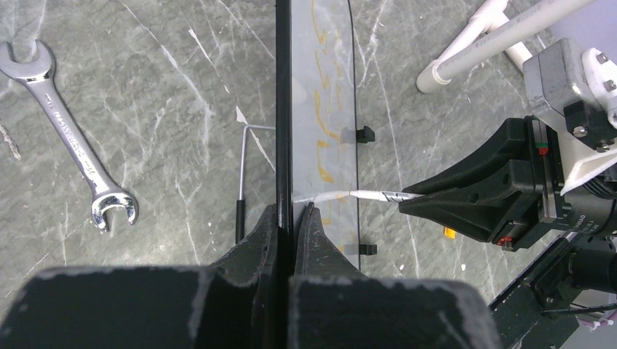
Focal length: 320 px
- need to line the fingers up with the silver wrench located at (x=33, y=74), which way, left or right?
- Left
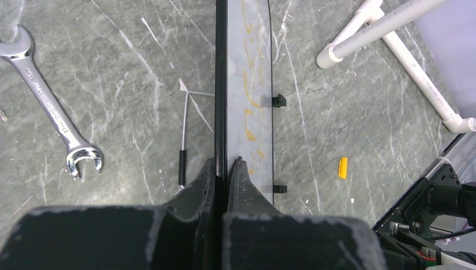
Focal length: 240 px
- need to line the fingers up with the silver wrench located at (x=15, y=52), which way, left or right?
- Left
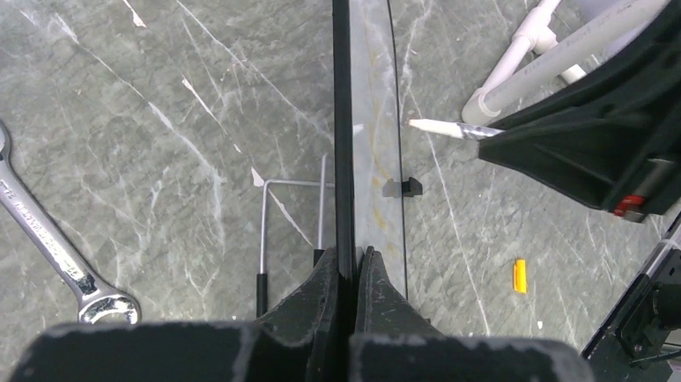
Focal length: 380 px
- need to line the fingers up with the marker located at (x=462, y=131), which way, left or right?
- Right
